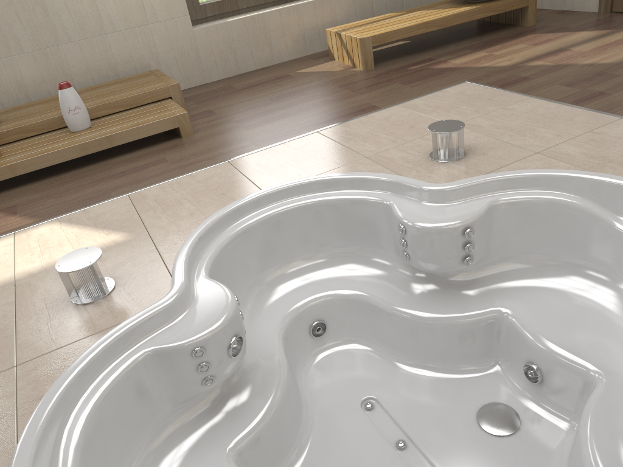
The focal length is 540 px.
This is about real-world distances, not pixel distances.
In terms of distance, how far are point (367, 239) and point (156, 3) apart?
102 inches

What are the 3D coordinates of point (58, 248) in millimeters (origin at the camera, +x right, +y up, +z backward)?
(-1007, -59, -2144)

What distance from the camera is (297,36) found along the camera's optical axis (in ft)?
14.3

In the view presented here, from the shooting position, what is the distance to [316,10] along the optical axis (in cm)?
434

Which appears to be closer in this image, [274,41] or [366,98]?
[366,98]

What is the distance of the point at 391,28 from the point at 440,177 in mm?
1989

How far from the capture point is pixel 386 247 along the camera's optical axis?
2.27m

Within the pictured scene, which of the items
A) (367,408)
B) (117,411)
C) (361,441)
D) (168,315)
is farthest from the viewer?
(367,408)

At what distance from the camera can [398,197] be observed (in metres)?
2.15

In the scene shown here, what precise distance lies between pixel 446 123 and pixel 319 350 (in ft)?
3.62

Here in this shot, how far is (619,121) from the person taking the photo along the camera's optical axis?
7.61ft

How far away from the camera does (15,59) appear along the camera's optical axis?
11.6ft

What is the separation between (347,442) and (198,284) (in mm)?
764

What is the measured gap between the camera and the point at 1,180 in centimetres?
297

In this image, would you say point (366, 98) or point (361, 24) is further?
point (361, 24)

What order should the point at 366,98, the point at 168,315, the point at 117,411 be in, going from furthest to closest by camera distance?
the point at 366,98, the point at 168,315, the point at 117,411

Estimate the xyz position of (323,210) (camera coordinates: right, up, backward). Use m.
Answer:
(0.05, 0.10, -2.28)

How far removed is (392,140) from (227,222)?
0.91m

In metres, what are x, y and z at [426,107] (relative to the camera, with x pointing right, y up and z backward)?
(0.61, 0.67, -2.87)

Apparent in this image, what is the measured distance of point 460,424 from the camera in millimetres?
1891

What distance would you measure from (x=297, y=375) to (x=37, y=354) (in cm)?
98

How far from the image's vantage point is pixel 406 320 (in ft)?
6.85

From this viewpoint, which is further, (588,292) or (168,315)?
(588,292)
